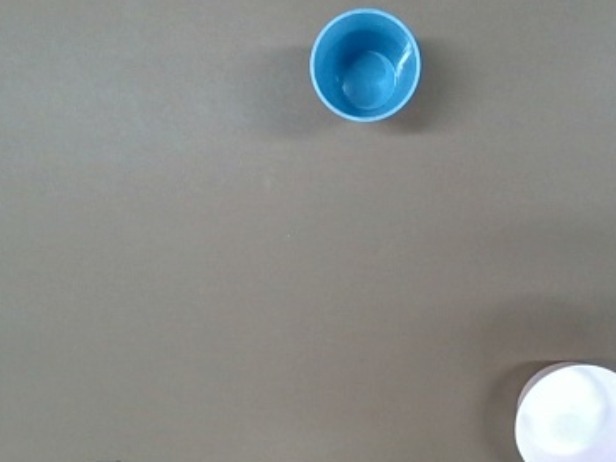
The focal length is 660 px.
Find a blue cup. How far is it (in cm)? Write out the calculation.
Location: (366, 56)
Edge pixels: (310, 65), (420, 65)
Span in pixels = 420 - 310 = 110 px
True span ~ 8.8 cm
Distance from the camera = focal length * true span / span in pixels = 660 * 8.8 / 110 = 52.8 cm
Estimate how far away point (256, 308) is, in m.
0.627
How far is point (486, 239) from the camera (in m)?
0.614
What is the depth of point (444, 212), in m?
0.610
